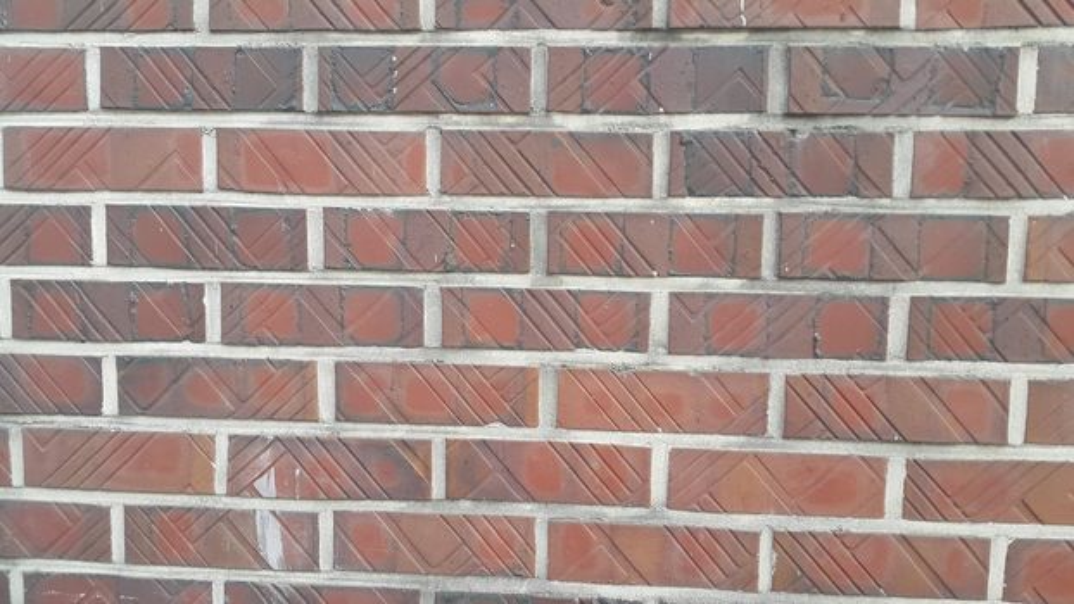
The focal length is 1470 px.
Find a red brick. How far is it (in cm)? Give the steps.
Position in the image: (897, 409)
Edges: (786, 406), (1007, 413)
Size in the image = √((1007 − 786)² + (413 − 406)²) = 221 px
Real size ≈ 19.5 cm
Distance = focal length × real size ÷ size in the image = 1470 × 19.5 ÷ 221 = 129.7 cm
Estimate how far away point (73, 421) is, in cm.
136.1
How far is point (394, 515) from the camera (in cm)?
134.8
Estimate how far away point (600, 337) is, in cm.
131.0
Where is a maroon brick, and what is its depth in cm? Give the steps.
Position in the image: (893, 247)
Edges: (779, 245), (1005, 249)
Size in the image = √((1005 − 779)² + (249 − 245)²) = 226 px
Real size ≈ 19.7 cm
Distance = focal length × real size ÷ size in the image = 1470 × 19.7 ÷ 226 = 128.1 cm
